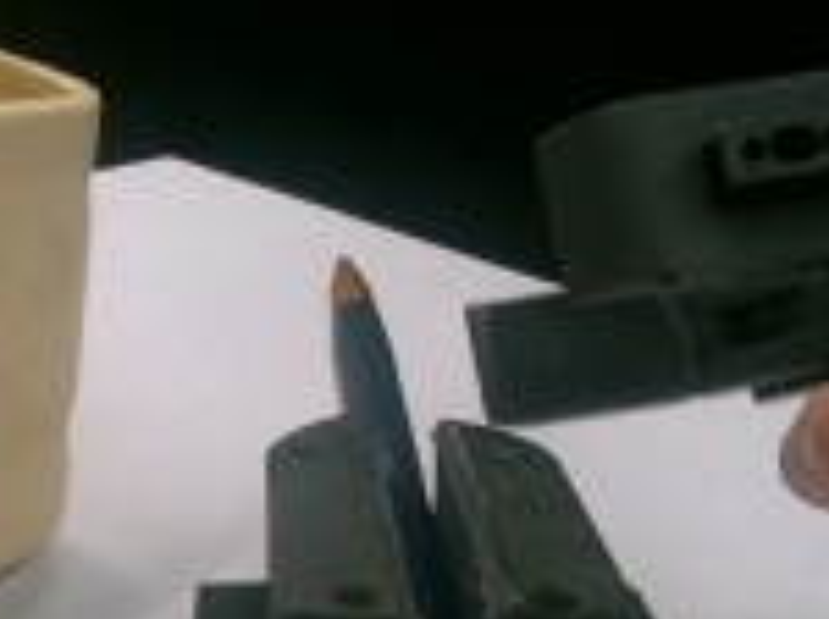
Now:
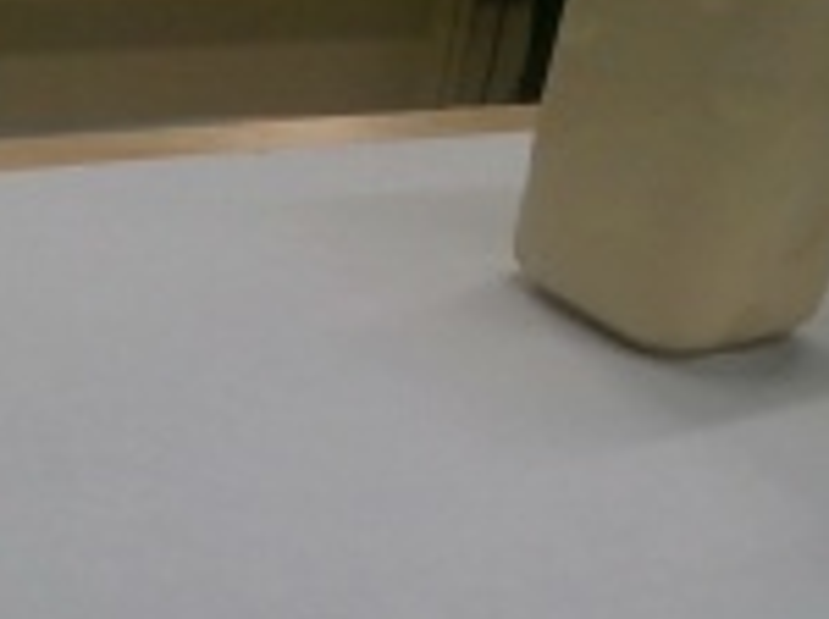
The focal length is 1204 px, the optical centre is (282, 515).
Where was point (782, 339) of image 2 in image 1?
[25, 565]
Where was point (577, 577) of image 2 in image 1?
out of view
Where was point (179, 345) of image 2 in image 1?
out of view
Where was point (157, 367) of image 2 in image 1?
out of view
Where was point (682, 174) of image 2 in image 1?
out of view
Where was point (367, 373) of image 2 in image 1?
out of view
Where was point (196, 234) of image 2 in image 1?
out of view
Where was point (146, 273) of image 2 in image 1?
out of view
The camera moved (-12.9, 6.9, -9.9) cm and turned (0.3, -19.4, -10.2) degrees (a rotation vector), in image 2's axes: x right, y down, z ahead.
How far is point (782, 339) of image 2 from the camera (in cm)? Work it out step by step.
Same point in image 1: (25, 565)
Lens distortion: small
Corrected for the turn = (25, 565) rotated by (-0.3, 19.4, 10.2) degrees = (430, 561)
Parallax in x = 430 − 782 = -352 px
Pixels from centre = 430 − 282 = 148 px
Depth = (focal length × move right − pixels from centre × move ahead) ÷ parallax = (1204 × (-12.9) − 148 × (-9.9)) ÷ (-352) = (-15531.6 − (-1465.2)) ÷ (-352) = -14066.4 ÷ (-352) = 40.0 cm
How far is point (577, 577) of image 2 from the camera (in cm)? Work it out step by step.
Same point in image 1: out of view, so can't triangulate
Depth by eye ≈ 27.0 cm
